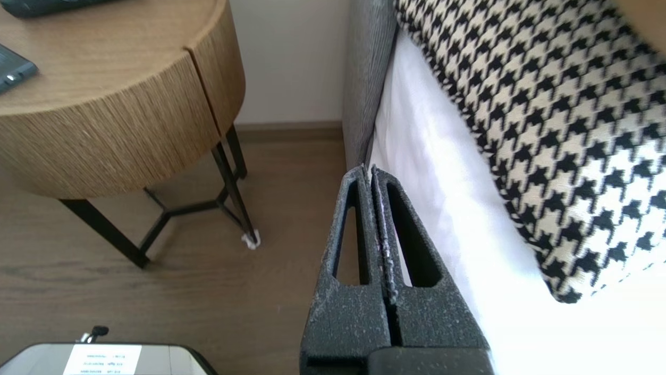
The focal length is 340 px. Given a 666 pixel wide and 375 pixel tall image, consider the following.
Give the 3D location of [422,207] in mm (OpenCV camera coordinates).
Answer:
(102, 23, 392)

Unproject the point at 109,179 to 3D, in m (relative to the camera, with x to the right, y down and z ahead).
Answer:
(-0.286, -0.010, 0.435)

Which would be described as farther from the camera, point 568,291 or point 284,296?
point 284,296

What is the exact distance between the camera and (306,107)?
1014mm

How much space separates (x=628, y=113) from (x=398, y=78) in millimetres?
289

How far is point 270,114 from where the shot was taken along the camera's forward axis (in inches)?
40.57

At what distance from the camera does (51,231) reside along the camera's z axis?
0.88 metres

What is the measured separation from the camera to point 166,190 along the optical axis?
965 mm

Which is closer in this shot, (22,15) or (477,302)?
(477,302)

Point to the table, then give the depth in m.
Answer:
(126,117), 0.381 m

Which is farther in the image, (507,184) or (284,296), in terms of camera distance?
(284,296)

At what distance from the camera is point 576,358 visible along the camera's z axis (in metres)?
0.25

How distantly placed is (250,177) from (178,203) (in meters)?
0.21

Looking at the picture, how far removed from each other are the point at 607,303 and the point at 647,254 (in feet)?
0.17

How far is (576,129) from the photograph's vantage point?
0.786 feet

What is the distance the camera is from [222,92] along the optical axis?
1.594ft

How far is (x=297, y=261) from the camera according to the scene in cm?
86.1

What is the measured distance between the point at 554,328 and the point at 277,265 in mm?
680
